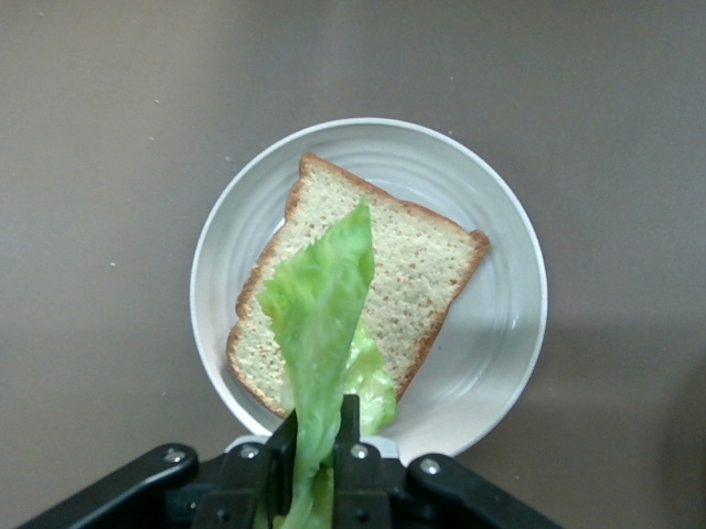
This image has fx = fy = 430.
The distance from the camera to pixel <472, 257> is 9.3 inches.
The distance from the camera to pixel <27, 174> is 11.8 inches.
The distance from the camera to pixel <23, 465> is 11.6 inches.
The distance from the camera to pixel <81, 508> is 3.8 inches.
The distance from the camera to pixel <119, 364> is 11.3 inches.
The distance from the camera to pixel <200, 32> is 11.2 inches.
